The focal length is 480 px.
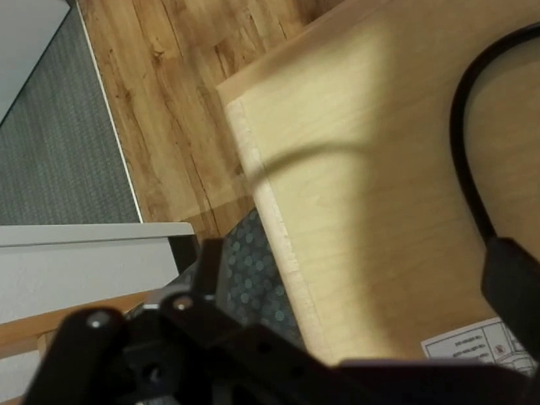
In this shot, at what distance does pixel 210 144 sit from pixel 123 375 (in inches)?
48.83

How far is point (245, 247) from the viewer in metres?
0.713

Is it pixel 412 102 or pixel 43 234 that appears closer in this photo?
pixel 412 102

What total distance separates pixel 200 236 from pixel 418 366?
126.9cm

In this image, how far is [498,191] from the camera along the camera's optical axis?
0.878 feet

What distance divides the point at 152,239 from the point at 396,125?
0.990 m

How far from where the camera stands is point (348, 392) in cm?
7.6

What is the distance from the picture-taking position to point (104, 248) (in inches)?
41.61

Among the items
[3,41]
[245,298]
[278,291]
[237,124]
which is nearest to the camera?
[237,124]

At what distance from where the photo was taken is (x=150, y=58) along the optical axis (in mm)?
1435

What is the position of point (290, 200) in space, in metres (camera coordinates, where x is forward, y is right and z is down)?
(0.332, 0.014, -0.002)

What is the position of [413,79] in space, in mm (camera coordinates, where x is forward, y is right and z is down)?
(293, 87, -75)

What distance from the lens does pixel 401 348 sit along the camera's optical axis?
0.291 meters

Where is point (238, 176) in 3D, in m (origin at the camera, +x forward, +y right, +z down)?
(1.283, -0.086, -0.071)

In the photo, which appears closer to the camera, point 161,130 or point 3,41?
point 161,130

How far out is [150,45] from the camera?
143.6 cm

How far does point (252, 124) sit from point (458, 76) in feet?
0.464

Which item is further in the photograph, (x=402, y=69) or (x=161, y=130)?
(x=161, y=130)

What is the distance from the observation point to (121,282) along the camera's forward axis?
41.45 inches

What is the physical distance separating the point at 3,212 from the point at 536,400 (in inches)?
78.04

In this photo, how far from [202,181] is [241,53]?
1.191ft

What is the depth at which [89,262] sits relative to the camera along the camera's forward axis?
1.004 metres

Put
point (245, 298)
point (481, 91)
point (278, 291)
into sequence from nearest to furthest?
point (481, 91) → point (278, 291) → point (245, 298)
